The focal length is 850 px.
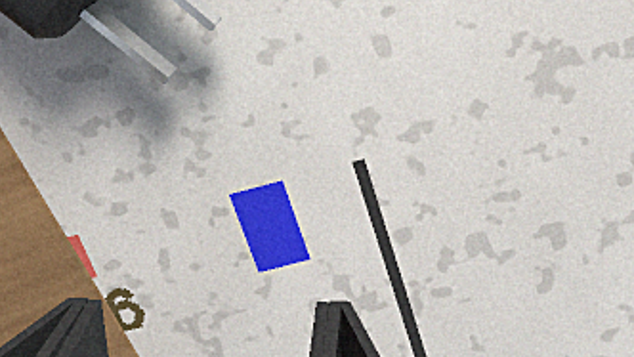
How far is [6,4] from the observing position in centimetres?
14.1

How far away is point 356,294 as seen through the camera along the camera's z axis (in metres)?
0.178

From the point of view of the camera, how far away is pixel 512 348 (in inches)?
7.11

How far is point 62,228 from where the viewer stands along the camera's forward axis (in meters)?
0.177

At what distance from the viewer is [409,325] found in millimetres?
180

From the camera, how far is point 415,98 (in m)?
0.160

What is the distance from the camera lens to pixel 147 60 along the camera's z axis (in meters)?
0.149
